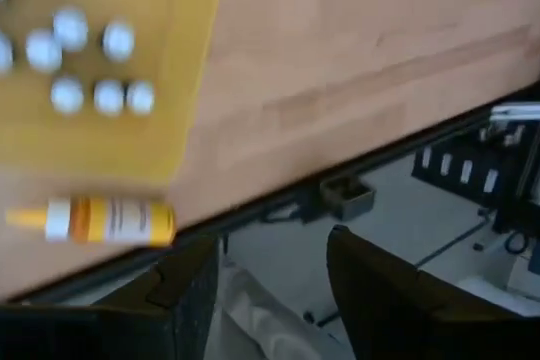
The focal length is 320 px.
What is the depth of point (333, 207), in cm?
33.6
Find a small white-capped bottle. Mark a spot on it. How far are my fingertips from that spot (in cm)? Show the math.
Where the fingertips would meet: pixel (263, 240), depth ≈ 11.0 cm
Small white-capped bottle: pixel (66, 91), depth ≈ 19.8 cm
Ahead = object depth - fingertip depth = 19.8 - 11.0 = 8.8 cm
Right of the fingertips ≈ -11.3 cm
Down from the fingertips ≈ -7.6 cm
Total distance = √(ahead² + right² + down²) = √(8.8² + (-11.3)² + (-7.6)²) = 16.2 cm
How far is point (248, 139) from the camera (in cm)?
30.8
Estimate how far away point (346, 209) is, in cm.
32.6
